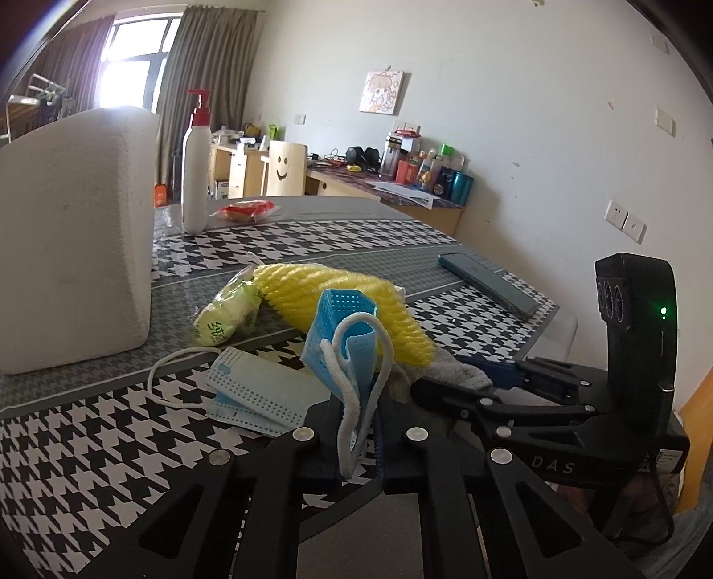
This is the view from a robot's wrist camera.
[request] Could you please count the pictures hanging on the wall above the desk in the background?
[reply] There is one picture hanging on the wall above the desk.
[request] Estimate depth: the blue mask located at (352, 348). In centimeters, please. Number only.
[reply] 8.6
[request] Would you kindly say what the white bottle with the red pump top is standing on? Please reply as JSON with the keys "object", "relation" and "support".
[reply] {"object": "white bottle with red pump top", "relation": "on", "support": "table"}
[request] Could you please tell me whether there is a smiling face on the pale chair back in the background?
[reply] Yes, there is.
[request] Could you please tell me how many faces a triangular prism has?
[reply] Five faces
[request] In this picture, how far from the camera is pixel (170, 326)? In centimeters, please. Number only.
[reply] 17.5
